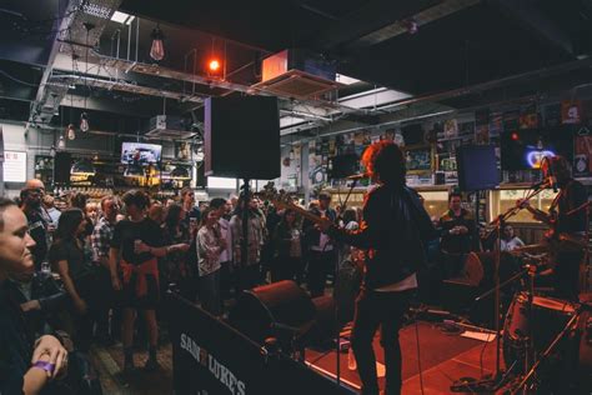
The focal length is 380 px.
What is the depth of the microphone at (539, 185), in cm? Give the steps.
Edge pixels: (531, 188), (550, 182)
Actual span across the view ≈ 15.6 cm
Span in pixels = sqrt((550 - 531)^2 + (188 - 182)^2) = 20 px
Depth = focal length * actual span / span in pixels = 380 * 15.6 / 20 = 296.4 cm
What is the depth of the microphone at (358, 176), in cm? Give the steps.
Edge pixels: (347, 178), (369, 176)
Actual span across the view ≈ 15.3 cm
Span in pixels = sqrt((369 - 347)^2 + (178 - 176)^2) = 22 px
Depth = focal length * actual span / span in pixels = 380 * 15.3 / 22 = 264.3 cm
